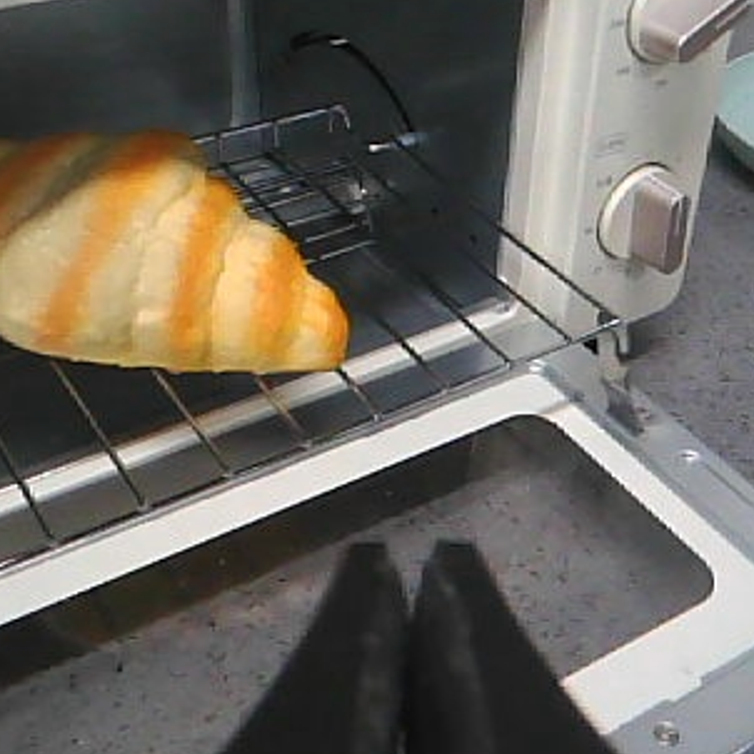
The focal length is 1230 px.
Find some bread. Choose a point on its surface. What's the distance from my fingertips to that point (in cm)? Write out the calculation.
Where the fingertips would meet: at (406, 633), depth ≈ 11.6 cm
Bread: at (91, 245), depth ≈ 33.1 cm
Forward = object depth - fingertip depth = 33.1 - 11.6 = 21.5 cm
Right of the fingertips ≈ -8.5 cm
Down from the fingertips ≈ -4.3 cm
Distance = √(forward² + right² + down²) = √(21.5² + (-8.5)² + (-4.3)²) = 23.5 cm
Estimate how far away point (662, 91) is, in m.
0.41
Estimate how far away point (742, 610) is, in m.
0.34
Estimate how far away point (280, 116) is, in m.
0.53
